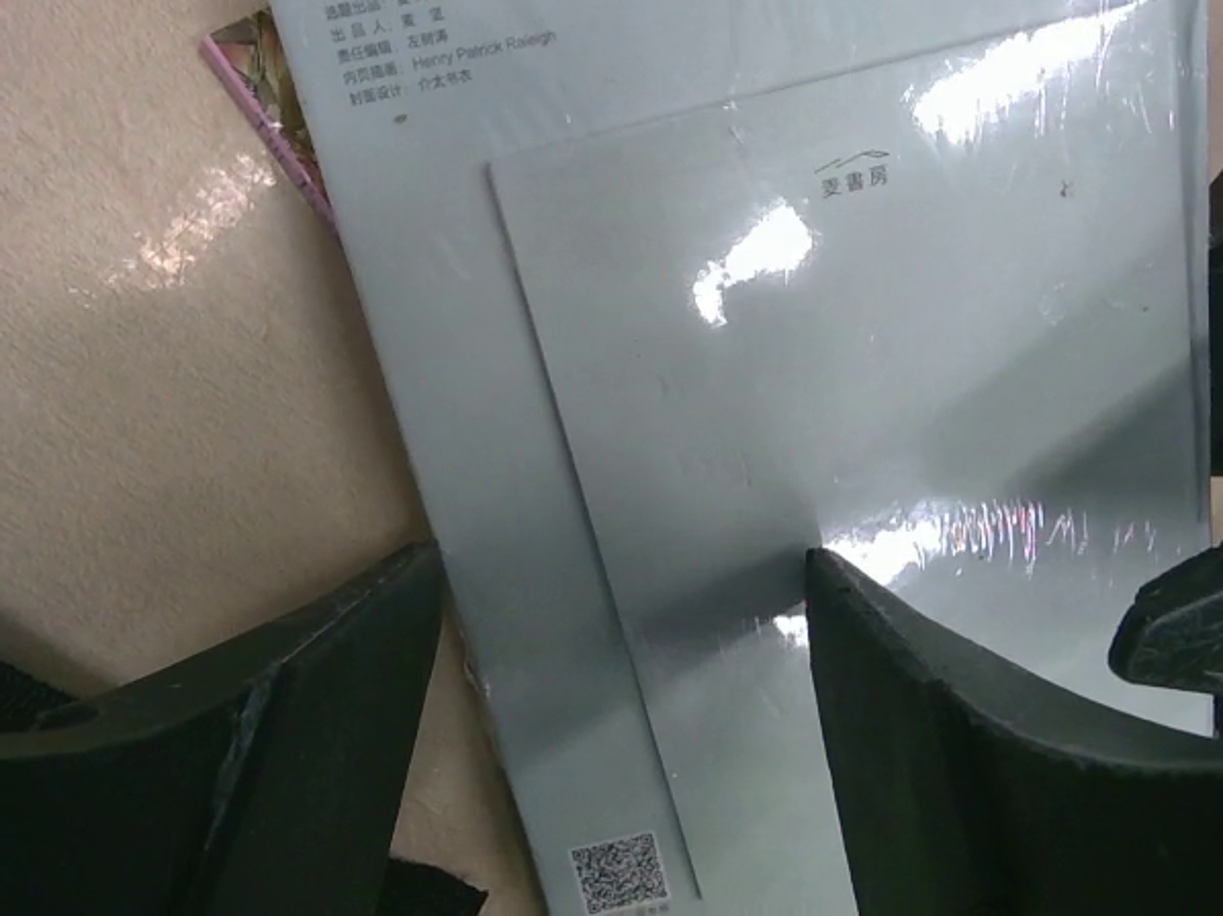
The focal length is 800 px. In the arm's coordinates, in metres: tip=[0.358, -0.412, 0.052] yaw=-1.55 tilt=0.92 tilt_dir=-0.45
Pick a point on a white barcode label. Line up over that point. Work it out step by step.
White barcode label: pixel (620, 874)
Spot straight below the gripper: (623, 563)
Error right in the image: about 0.007 m
Error up in the image: about -0.069 m
Image right, in the arm's axes = (cos(yaw), sin(yaw)) = (cos(-1.55), sin(-1.55)) = (0.021, -1.000)
Image up, in the arm's axes = (-sin(yaw), cos(yaw)) = (1.000, 0.021)
Move = error right * image right + error up * image up = 0.007 * (0.021, -1.000) + (-0.069) * (1.000, 0.021) = (-0.069, -0.008) m
Goal = tip + move = (0.358, -0.412) + (-0.069, -0.008) = (0.289, -0.420) m
Length of the move = sqrt((-0.069)^2 + (-0.008)^2) = 0.069 m
Lined up to begin with (within 0.02 m)? 0.069 >= 0.02, so no
